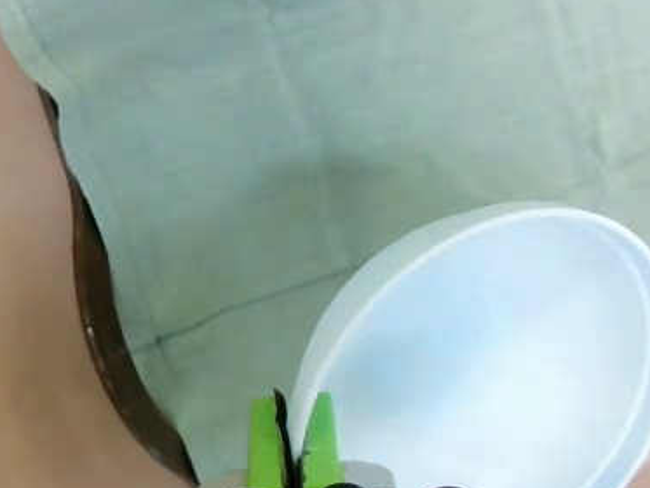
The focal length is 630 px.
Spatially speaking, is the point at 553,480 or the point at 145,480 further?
the point at 145,480

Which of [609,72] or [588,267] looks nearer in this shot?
[588,267]

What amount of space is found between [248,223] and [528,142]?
0.12m

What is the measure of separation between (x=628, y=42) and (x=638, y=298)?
16.3cm

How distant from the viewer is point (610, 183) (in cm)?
27.3

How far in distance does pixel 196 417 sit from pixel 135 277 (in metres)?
0.06

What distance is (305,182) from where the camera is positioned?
23.2 cm

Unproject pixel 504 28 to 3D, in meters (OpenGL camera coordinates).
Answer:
(0.076, 0.087, -0.244)

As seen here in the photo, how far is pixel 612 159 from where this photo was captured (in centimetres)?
27.1

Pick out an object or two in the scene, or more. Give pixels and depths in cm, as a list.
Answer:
- green mat [401, 33]: 23.0 cm

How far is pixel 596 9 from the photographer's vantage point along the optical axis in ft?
0.85

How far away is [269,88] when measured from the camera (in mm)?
219

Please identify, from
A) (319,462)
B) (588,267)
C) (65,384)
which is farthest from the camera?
(65,384)

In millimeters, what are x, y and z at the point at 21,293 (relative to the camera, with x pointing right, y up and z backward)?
(-108, -19, -208)

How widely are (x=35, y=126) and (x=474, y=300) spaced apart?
0.499ft

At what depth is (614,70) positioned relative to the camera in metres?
0.27

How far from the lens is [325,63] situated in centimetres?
22.4

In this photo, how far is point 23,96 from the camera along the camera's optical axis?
0.19 metres
